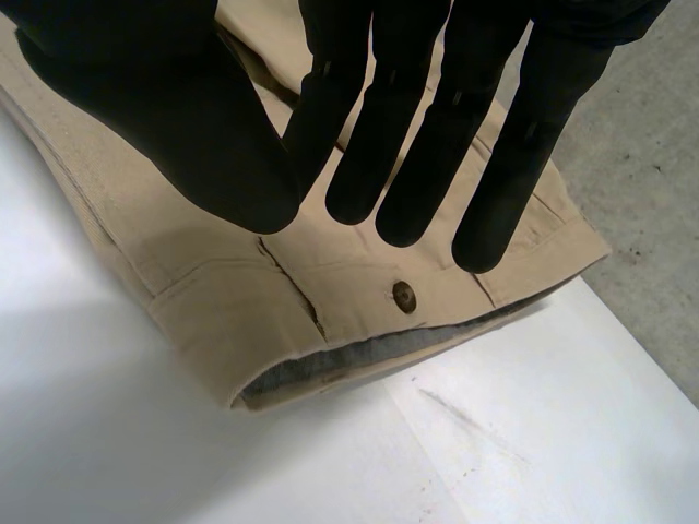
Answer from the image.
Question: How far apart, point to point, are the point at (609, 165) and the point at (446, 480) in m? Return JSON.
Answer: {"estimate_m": 0.588}

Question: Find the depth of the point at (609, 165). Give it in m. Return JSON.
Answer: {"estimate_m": 0.612}

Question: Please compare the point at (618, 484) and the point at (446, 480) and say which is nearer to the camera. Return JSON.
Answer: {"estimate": "point at (446, 480)"}

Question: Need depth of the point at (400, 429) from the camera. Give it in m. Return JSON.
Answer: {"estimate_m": 0.192}

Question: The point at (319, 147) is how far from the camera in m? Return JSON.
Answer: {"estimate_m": 0.133}

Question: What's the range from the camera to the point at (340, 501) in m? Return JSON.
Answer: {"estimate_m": 0.152}

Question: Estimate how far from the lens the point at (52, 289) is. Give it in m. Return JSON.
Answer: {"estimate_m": 0.141}

